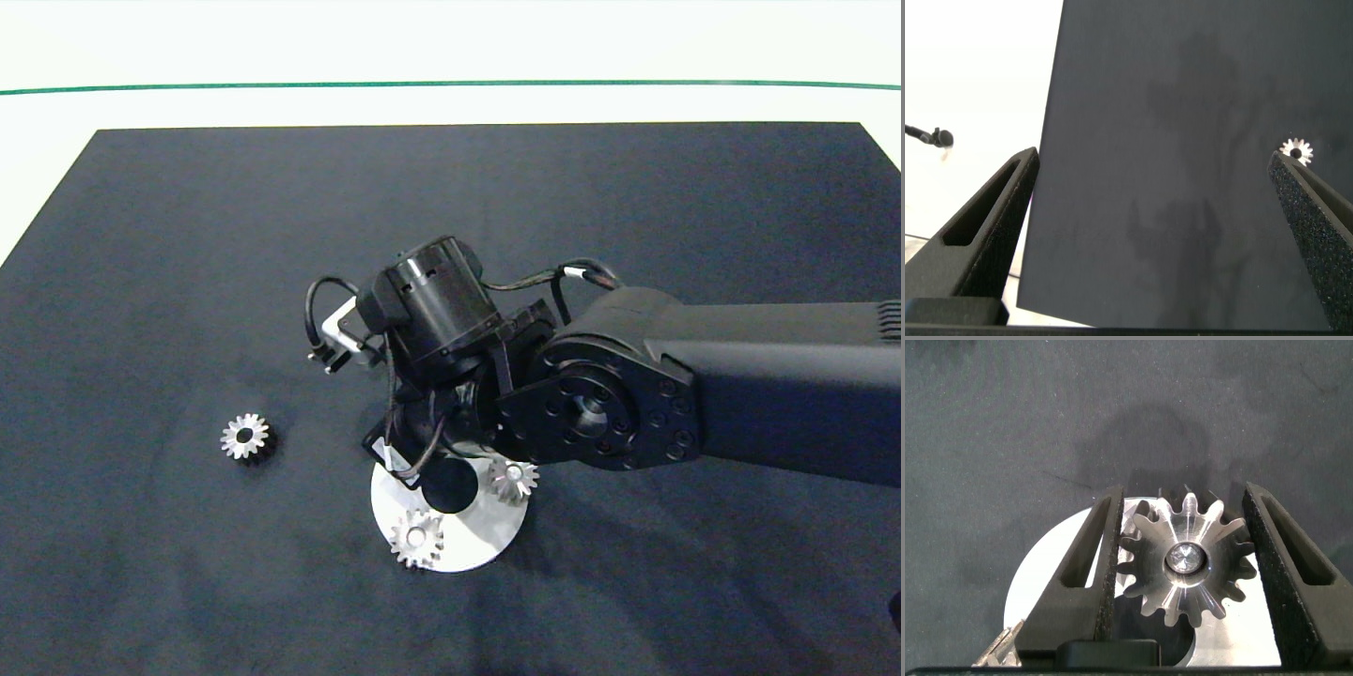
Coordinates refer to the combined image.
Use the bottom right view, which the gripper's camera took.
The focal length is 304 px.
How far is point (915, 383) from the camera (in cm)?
13.8
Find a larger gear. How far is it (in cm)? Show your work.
Pixel: (1185, 562)
Edge pixels: (1185, 612), (1189, 493)
Span in pixels = sqrt((1189 - 1185)**2 + (612 - 493)**2) = 119 px
Physical span ~ 4.4 cm
Depth = focal length * physical span / span in pixels = 304 * 4.4 / 119 = 11.2 cm
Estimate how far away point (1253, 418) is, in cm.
13.5
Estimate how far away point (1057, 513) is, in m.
0.145
